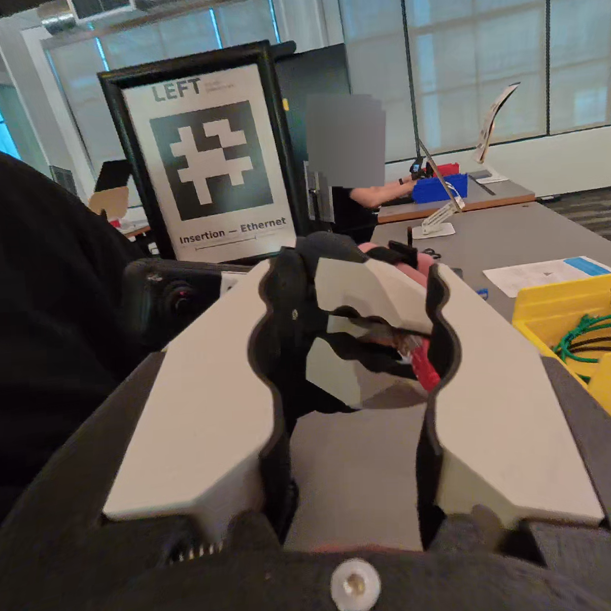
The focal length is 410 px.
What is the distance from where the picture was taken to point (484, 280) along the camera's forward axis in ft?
3.344

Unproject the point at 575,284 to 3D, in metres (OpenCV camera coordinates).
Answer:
(0.400, -0.031, 0.558)

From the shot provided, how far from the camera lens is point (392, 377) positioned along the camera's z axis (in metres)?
0.160

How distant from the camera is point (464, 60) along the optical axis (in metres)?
4.551

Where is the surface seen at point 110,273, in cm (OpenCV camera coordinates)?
(-17.4, -2.9, 40.1)

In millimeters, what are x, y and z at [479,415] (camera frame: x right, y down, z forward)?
(33, 21, 74)

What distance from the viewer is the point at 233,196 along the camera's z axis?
2.180 ft

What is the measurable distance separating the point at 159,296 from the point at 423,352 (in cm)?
13.8

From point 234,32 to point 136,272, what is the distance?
554.6 centimetres

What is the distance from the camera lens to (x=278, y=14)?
456.6 centimetres

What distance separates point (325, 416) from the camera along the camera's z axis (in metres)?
0.566

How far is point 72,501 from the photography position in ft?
0.220

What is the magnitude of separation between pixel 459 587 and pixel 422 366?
0.100 metres

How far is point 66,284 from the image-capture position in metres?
0.359

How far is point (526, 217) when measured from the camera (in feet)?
5.094
